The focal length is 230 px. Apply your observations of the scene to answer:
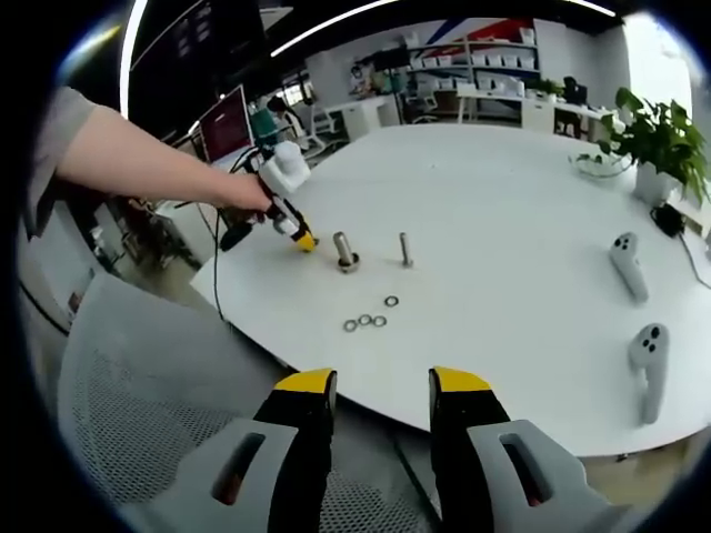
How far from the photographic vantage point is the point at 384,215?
1.553ft

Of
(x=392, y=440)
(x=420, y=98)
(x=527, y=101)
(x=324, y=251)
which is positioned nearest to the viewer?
(x=392, y=440)

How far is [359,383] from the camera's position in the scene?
0.245 metres

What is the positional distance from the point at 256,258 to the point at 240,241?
14.1cm

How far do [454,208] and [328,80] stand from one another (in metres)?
5.785

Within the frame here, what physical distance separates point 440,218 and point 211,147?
0.930m

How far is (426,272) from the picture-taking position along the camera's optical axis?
1.113 ft

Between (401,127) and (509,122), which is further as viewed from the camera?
(509,122)

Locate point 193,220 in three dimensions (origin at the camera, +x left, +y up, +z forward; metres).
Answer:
(1.715, 0.452, 1.752)

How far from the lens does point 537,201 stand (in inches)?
15.62

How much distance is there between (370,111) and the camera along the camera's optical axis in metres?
3.157

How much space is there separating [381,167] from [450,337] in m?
0.576

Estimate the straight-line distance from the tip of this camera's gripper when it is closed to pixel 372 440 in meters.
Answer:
0.137

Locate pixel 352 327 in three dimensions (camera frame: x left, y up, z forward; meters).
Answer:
(0.026, -0.079, 0.304)

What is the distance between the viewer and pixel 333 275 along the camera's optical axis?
1.253 ft

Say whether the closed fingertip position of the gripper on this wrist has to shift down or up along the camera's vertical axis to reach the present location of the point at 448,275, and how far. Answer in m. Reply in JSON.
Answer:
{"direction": "up", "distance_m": 0.043}

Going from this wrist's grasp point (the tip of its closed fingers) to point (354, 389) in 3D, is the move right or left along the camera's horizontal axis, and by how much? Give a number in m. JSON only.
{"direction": "left", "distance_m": 0.031}

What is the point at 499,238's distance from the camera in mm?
351

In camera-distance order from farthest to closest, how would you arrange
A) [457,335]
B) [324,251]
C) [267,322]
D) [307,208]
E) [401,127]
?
[401,127] → [307,208] → [324,251] → [267,322] → [457,335]

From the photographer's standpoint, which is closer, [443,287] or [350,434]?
[350,434]

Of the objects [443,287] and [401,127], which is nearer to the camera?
[443,287]

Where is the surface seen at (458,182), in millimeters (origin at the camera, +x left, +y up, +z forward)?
(-203, 201, 508)

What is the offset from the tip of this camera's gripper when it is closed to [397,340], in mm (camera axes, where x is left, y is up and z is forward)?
(-18, -33, 147)

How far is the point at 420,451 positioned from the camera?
0.174 meters

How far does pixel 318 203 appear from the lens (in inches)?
23.47

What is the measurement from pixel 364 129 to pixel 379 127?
0.356 metres

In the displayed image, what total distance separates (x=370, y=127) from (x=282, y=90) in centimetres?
300.0
